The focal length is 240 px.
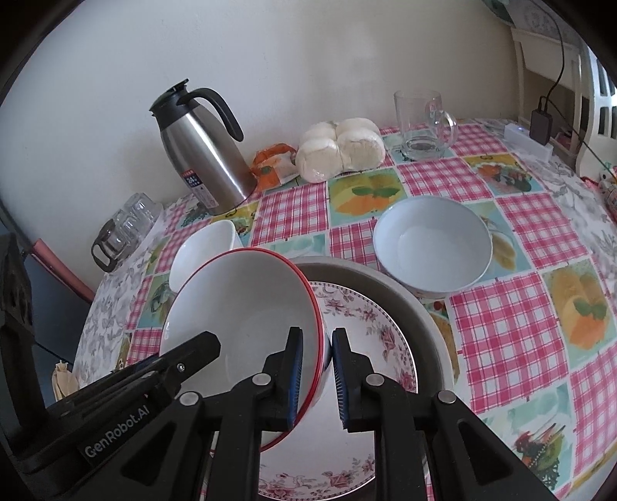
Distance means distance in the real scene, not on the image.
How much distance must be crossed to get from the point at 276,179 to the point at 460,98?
1.661 feet

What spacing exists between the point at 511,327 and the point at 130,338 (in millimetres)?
564

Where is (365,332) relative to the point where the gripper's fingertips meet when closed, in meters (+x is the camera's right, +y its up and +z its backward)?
(0.042, -0.013, -0.058)

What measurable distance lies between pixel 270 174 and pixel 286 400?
39.8cm

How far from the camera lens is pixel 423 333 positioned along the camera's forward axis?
151 millimetres

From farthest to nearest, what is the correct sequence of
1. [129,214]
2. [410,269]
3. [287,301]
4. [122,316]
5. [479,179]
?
[129,214], [122,316], [479,179], [410,269], [287,301]

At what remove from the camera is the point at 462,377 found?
16.3 cm

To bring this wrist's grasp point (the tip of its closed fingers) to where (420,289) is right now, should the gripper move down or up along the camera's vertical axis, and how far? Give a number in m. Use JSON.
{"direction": "up", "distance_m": 0.023}

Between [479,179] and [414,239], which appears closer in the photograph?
[414,239]

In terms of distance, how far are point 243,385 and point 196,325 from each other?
0.091 m

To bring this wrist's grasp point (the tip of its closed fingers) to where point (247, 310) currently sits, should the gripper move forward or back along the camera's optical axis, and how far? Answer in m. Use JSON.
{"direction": "forward", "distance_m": 0.033}

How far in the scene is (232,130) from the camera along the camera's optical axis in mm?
326

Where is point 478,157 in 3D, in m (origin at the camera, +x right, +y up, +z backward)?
(0.292, 0.203, -0.306)

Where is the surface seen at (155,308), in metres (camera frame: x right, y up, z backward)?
(-0.280, -0.066, -0.354)

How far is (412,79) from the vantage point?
37.4cm

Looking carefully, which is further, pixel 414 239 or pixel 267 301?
pixel 414 239

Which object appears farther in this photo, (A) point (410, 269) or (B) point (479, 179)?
(B) point (479, 179)

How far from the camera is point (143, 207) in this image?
52.6 cm

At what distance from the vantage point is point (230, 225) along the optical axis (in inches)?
11.56

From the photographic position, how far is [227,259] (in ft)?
0.459

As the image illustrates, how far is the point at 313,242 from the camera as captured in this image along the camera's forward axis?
12.33 inches

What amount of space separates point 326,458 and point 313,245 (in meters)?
0.246

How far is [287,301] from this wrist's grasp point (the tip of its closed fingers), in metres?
0.032

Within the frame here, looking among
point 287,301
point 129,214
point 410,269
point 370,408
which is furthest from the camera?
point 129,214

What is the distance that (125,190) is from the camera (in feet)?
1.902

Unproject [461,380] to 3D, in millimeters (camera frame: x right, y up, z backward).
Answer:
(130, -96, -162)

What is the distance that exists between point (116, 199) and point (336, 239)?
2.685 feet
